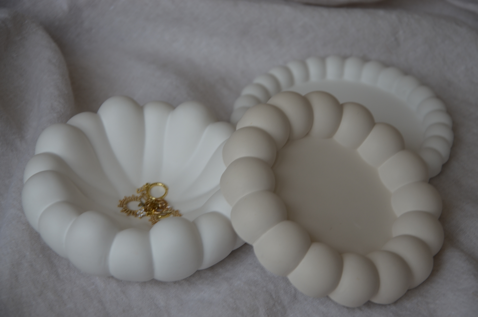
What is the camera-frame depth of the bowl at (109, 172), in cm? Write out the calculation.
Opposite edges: (23, 207), (230, 207)
Physical size parallel to the image plane: about 10.8 cm
Size in the image = 230 - 23 = 207 px
Focal length: about 1390 px
Distance from the camera = focal length * physical size / size in the image = 1390 * 10.8 / 207 = 72.5 cm
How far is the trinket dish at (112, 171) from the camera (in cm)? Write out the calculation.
Opposite edges: (23, 207), (230, 207)
Physical size parallel to the image plane: about 10.7 cm
Size in the image = 230 - 23 = 207 px
Distance from the camera = focal length * physical size / size in the image = 1390 * 10.7 / 207 = 71.9 cm
